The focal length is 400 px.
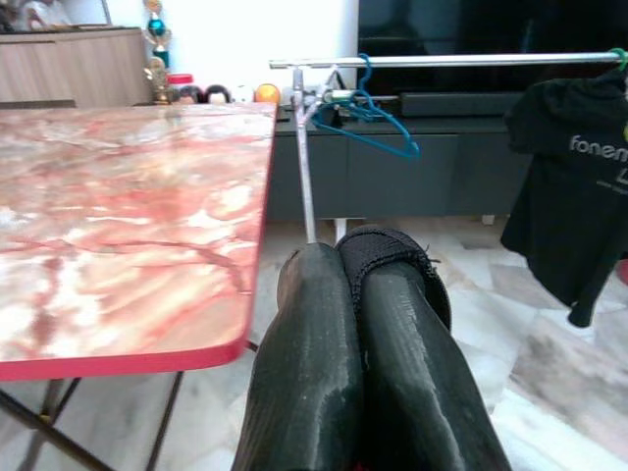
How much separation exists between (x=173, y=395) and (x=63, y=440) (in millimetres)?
264

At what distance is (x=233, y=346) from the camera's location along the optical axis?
0.250 metres

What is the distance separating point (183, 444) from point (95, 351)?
2.844ft

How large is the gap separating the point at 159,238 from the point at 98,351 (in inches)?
5.37

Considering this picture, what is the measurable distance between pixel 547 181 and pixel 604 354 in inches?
23.57

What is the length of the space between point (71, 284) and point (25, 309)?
0.033 m

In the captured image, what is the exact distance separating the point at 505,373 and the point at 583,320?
0.835 feet

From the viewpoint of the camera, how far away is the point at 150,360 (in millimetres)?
242

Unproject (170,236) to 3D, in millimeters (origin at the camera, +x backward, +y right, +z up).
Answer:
(-359, -133, -2)

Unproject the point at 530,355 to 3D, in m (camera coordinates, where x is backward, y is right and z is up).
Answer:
(-1.204, 0.636, -0.364)

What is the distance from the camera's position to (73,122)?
2.658 feet

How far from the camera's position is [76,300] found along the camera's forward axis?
28.0 centimetres

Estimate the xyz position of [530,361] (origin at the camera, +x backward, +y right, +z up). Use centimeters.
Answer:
(-118.5, 62.6, -37.5)

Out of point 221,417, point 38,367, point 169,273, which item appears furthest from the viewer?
point 221,417

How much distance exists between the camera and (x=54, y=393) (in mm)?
693

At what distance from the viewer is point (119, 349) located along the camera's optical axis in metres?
0.238

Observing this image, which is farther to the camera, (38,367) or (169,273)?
(169,273)

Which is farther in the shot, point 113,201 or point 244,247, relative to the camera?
point 113,201

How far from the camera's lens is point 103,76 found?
4.197 ft

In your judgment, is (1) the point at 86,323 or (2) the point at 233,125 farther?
(2) the point at 233,125

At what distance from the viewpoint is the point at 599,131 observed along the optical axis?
88.7cm

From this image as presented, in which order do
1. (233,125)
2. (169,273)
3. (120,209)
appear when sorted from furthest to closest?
(233,125) > (120,209) > (169,273)

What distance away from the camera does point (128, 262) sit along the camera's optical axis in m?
0.322
